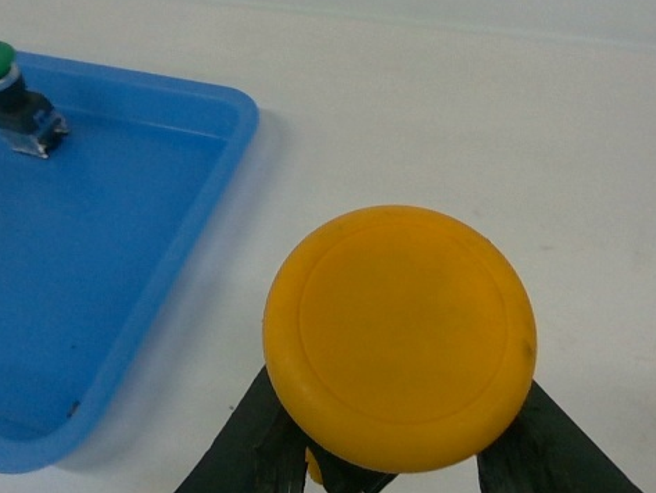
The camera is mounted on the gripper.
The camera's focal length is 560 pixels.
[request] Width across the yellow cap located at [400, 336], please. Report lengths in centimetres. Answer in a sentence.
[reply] The real width of the yellow cap located at [400, 336] is roughly 3.6 centimetres.
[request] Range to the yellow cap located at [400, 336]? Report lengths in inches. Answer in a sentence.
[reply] The camera is separated from the yellow cap located at [400, 336] by 2.8 inches.
